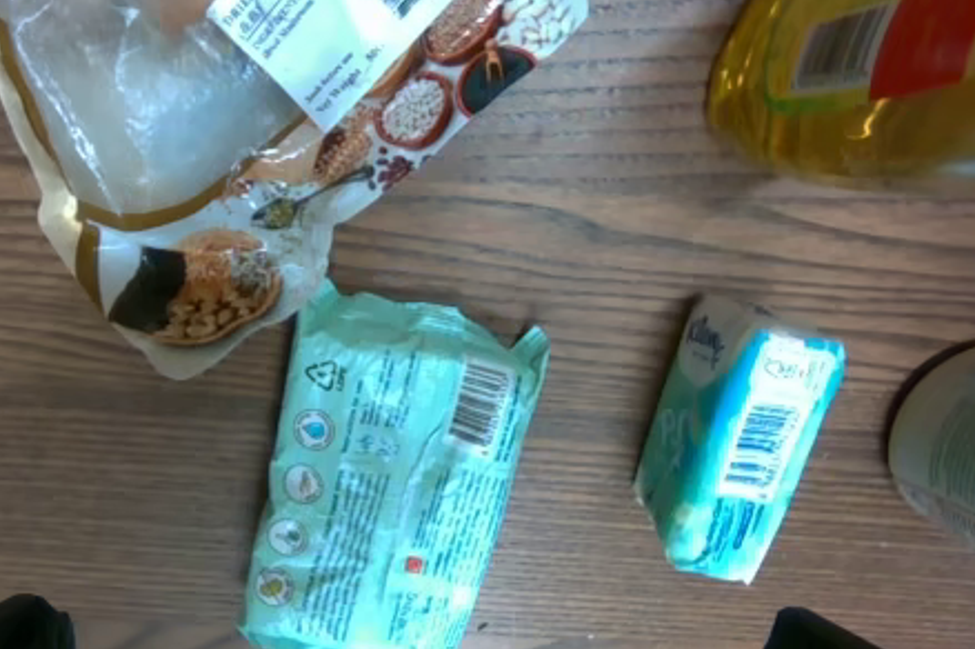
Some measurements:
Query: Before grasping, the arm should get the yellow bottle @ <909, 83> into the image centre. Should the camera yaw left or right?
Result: right
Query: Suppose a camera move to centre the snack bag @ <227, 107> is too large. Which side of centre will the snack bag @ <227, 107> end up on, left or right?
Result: right
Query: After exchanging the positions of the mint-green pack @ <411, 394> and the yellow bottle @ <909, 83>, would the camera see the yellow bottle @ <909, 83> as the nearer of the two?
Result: no
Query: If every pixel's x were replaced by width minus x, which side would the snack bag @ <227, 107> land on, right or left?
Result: right
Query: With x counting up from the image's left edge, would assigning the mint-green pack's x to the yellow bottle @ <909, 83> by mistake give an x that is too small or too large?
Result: too small
